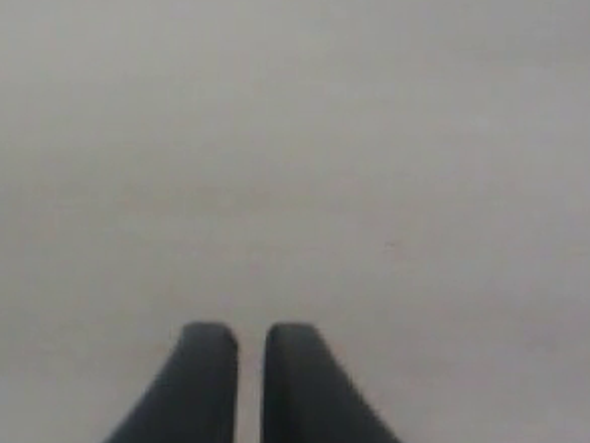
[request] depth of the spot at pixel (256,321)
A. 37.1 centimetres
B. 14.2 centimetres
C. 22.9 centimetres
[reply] A
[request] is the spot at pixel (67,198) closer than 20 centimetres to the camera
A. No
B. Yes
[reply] A
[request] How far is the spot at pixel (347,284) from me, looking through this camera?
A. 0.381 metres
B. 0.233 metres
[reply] A
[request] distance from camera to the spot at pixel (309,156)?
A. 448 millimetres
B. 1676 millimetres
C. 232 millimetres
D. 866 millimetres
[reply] A
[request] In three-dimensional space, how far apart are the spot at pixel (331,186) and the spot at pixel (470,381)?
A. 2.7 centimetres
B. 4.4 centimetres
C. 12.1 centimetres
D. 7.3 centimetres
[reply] C
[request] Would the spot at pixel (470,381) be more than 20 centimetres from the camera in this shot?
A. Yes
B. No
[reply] A
